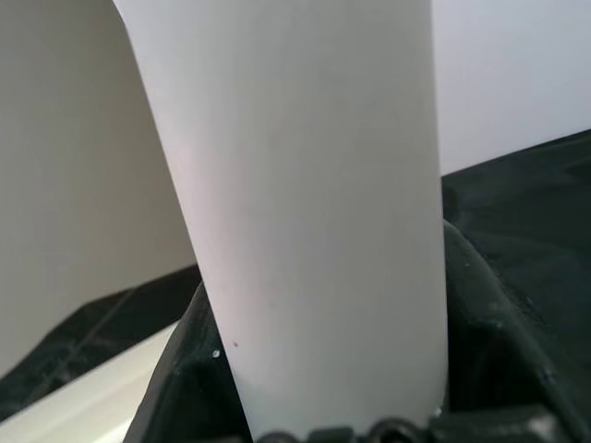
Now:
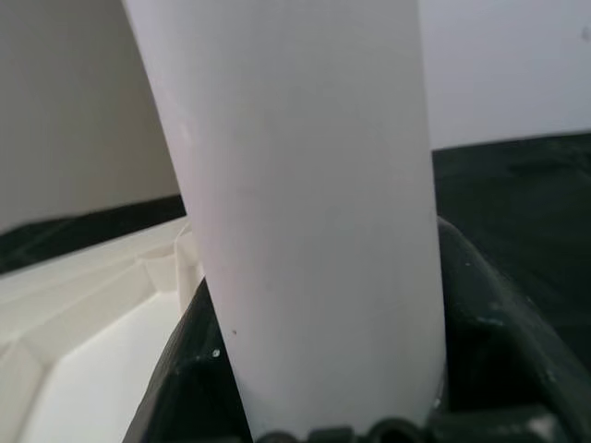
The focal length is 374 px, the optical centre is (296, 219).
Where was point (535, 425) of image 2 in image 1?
on the gripper
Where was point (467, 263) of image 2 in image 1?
on the gripper
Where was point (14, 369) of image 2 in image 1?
out of view
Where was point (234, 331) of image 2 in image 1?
moved
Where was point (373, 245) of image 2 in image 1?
out of view
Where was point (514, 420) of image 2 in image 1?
on the gripper
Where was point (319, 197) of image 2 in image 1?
out of view
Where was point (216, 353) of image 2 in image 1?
on the gripper
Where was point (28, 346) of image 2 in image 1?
out of view
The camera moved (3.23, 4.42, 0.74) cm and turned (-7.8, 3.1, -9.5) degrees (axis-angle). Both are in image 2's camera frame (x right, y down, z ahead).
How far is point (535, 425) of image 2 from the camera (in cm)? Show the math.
Same point in image 1: it moves with the camera, so can't triangulate
Estimated depth ~ 5.2 cm
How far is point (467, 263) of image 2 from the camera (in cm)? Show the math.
Same point in image 1: it moves with the camera, so can't triangulate
Estimated depth ~ 6.4 cm
